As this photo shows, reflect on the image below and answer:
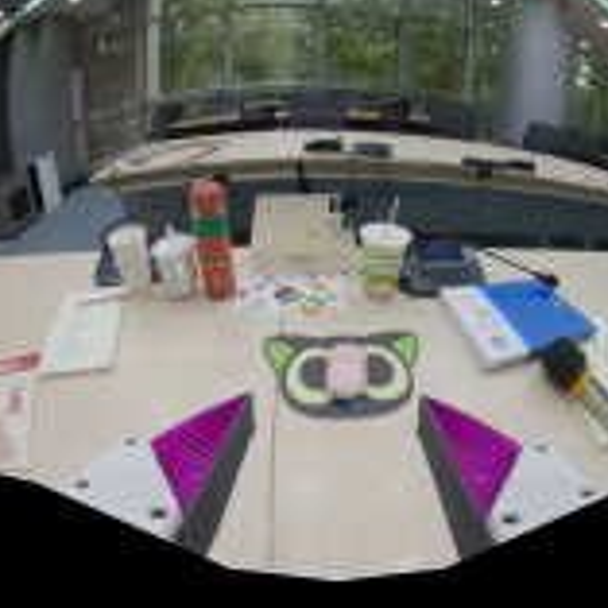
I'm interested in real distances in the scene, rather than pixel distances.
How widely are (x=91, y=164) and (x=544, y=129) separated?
6279 mm

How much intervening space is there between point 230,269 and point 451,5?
18.634ft

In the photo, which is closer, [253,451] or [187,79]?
[253,451]

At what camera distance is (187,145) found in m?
2.037

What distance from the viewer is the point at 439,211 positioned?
202.3cm

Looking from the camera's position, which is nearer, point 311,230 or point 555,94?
point 311,230

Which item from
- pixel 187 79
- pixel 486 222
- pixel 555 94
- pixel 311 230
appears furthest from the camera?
pixel 187 79

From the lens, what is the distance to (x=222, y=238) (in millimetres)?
586

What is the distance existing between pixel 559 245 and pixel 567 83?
7.769ft

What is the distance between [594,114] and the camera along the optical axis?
347.9 centimetres

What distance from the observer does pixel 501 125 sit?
3.143 m

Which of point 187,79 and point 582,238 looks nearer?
point 582,238

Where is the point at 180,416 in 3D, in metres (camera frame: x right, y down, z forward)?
(-0.178, 0.161, 0.441)

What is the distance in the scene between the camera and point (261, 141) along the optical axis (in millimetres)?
1963

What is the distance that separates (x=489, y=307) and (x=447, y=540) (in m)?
0.434

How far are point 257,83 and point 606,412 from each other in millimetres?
5220

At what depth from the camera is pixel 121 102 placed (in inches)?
152.92

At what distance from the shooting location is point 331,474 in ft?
1.226

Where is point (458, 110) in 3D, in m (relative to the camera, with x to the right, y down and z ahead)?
(1.421, -1.798, 2.545)

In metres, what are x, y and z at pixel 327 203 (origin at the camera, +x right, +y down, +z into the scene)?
(0.051, -0.228, 0.747)

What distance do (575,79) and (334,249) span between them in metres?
6.100

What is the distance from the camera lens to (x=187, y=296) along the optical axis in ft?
2.140

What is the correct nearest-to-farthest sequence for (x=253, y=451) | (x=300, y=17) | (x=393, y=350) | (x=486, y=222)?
(x=253, y=451)
(x=393, y=350)
(x=486, y=222)
(x=300, y=17)
